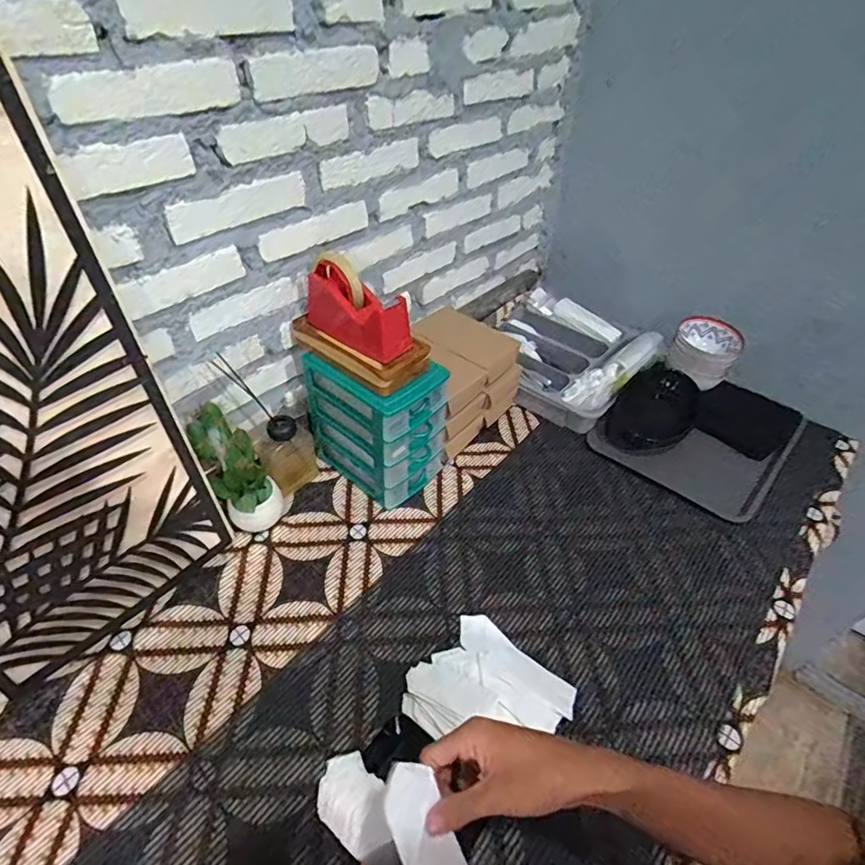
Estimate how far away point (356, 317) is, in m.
0.675
